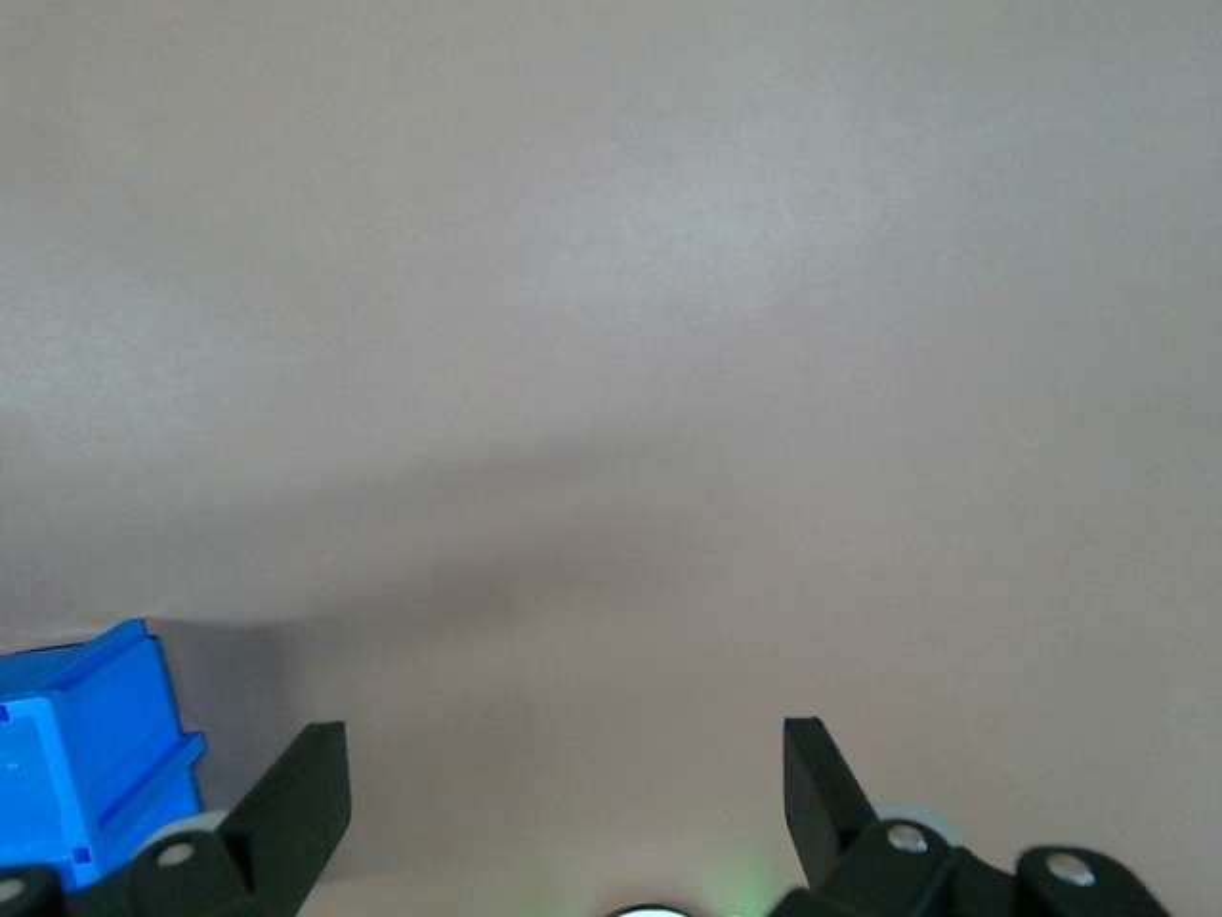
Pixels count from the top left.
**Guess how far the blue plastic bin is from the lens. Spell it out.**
fifty-five centimetres

